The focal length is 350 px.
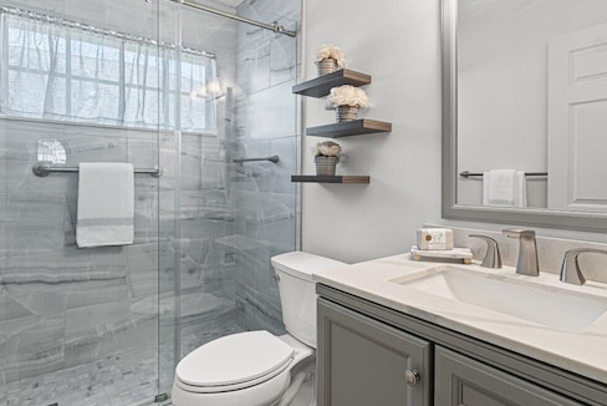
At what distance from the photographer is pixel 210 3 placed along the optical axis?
238 cm

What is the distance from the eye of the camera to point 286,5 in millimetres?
2140

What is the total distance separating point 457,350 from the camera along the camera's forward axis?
70 cm

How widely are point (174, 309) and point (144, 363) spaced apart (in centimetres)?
37

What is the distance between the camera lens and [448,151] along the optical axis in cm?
128

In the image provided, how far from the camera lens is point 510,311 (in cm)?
98

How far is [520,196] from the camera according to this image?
112 centimetres

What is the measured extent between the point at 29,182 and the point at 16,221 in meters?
0.23

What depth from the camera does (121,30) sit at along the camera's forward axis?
2211 mm

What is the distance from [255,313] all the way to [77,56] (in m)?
1.92

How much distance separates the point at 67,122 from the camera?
6.95 feet

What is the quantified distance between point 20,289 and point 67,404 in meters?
0.70

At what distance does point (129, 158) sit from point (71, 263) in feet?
2.37

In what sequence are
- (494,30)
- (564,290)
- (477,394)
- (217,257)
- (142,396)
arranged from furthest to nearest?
(217,257) → (142,396) → (494,30) → (564,290) → (477,394)

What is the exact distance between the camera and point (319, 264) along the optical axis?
5.41ft

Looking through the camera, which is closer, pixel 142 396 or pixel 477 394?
pixel 477 394

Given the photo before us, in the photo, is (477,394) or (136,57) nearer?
(477,394)

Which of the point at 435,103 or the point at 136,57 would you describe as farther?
the point at 136,57

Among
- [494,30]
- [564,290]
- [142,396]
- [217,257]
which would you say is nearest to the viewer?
[564,290]

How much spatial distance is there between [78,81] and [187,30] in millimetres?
720

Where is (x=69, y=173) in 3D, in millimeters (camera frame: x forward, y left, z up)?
(2139, 1414, 179)

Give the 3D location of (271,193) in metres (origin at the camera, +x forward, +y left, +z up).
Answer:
(2.23, 0.20, 0.06)

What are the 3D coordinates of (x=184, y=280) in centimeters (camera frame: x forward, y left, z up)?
(228, 76, -49)
